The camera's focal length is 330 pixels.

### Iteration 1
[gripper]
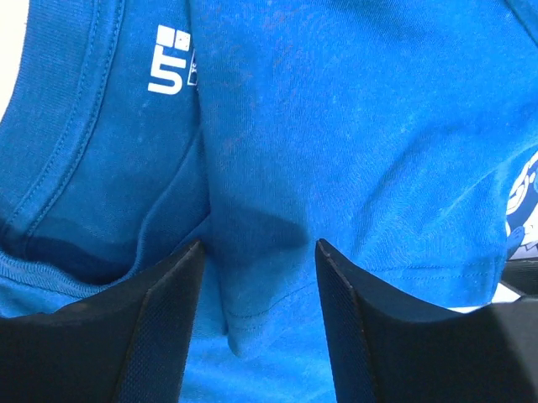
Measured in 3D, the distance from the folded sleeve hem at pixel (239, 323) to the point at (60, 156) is 10 centimeters.

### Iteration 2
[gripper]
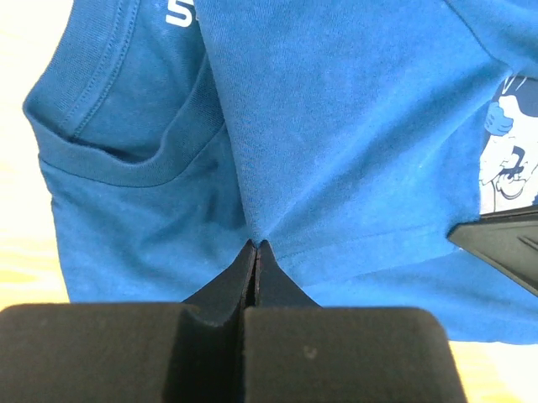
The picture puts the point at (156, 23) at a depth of 15 centimeters.
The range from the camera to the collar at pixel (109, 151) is 17 centimeters.
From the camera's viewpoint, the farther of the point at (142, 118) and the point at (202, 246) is the point at (202, 246).
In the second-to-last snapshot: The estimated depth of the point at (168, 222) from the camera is 14 centimeters.
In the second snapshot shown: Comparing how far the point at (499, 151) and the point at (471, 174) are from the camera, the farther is the point at (499, 151).

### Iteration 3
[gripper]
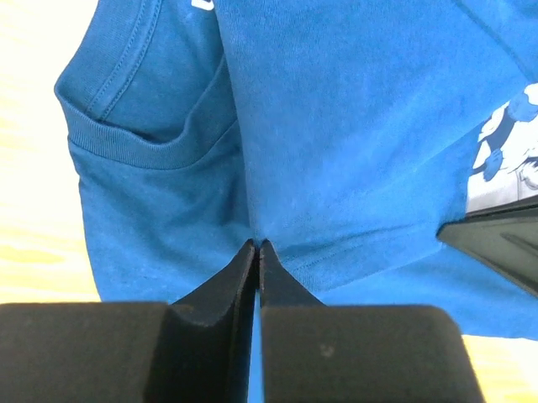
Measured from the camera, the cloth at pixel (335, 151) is 18 centimeters away.
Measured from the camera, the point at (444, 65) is 19 centimeters away.
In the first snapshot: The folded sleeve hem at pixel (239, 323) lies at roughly 15 centimeters from the camera.
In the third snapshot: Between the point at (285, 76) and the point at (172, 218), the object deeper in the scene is the point at (172, 218).

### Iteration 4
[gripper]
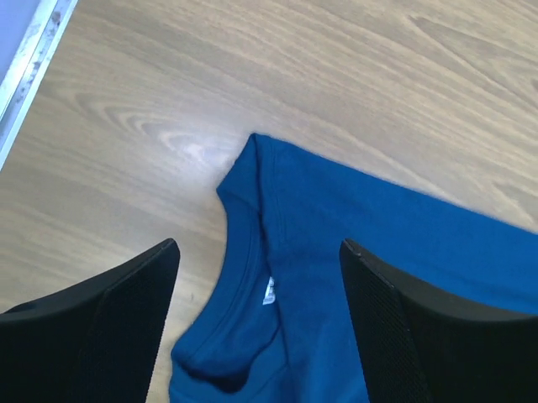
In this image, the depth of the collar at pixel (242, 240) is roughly 26 centimeters.

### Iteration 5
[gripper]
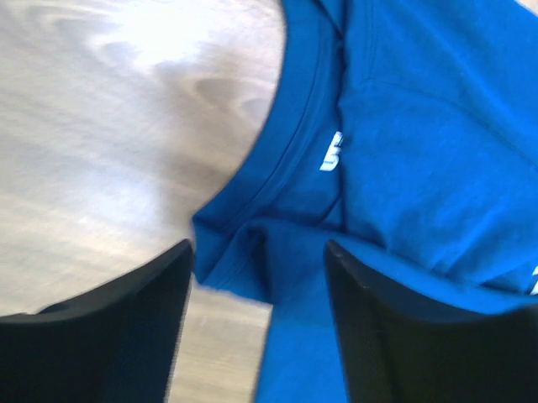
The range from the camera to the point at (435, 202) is 21 centimeters.
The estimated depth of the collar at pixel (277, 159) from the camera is 19 centimeters.
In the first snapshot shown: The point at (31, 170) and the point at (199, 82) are 7 centimeters apart.
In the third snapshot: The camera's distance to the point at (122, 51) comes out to 16 centimeters.
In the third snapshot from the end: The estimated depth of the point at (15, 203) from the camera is 18 centimeters.
